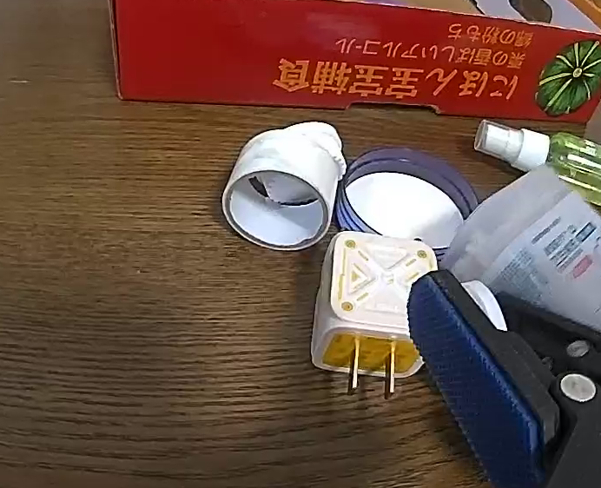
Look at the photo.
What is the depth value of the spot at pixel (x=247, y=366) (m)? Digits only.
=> 0.189
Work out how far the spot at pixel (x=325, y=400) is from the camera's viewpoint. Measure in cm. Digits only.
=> 18.6
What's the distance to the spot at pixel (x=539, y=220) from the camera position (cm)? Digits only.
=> 19.5
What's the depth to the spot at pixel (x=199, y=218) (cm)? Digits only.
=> 23.2
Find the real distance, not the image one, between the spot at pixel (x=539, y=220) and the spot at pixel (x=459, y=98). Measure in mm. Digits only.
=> 137
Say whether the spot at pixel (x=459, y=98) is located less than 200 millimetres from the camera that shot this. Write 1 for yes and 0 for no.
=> 0
